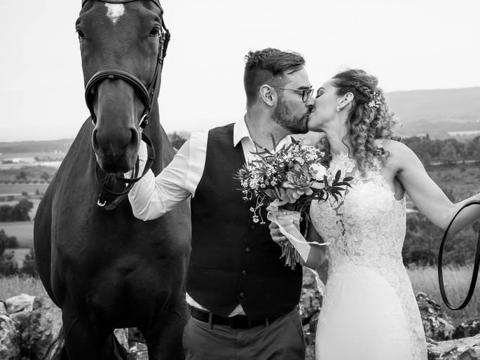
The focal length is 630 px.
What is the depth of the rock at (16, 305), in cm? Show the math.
Edge pixels: (2, 305), (35, 297)
Real span ~ 37.0 cm
Span in pixels = sqrt((35 - 2)**2 + (305 - 297)**2) = 34 px
Distance = focal length * real span / span in pixels = 630 * 37.0 / 34 = 685.6 cm
